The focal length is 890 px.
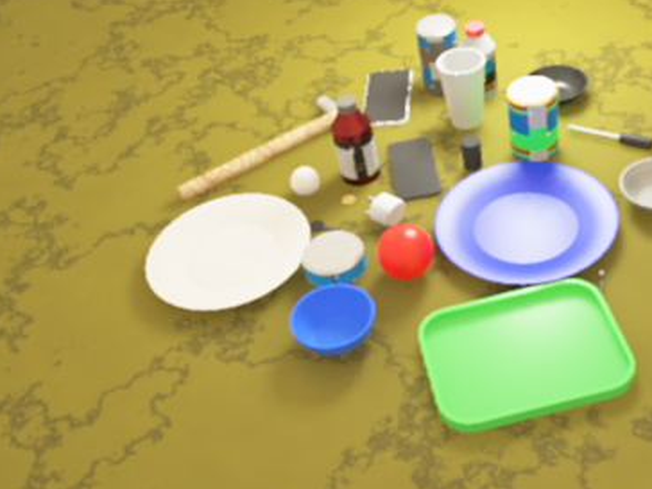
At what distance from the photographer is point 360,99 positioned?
153.6 cm

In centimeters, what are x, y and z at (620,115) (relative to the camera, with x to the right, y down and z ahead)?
(46.2, -20.3, 136.6)

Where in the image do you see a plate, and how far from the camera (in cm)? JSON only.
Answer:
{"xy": [228, 251], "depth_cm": 130.4}

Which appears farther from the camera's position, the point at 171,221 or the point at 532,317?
the point at 171,221

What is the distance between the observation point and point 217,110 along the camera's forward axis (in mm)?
1595

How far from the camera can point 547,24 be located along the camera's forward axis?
1604mm

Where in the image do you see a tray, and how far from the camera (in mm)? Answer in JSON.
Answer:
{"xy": [523, 355], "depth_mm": 1060}

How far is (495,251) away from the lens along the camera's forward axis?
1.20m

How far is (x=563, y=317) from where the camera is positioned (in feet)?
3.57

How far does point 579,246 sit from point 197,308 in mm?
512

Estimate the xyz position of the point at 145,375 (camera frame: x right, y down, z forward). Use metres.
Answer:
(-0.227, 0.165, 1.166)

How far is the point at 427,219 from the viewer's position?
127.7cm

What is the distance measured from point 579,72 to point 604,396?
636 millimetres

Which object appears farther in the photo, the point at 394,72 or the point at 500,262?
the point at 394,72

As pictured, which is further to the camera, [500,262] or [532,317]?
[500,262]

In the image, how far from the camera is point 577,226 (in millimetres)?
1199

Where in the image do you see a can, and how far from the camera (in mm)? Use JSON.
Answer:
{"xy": [434, 47], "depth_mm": 1429}

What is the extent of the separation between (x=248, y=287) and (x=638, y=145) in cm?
60.7

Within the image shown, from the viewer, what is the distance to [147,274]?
4.178ft

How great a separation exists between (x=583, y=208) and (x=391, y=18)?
2.223 ft
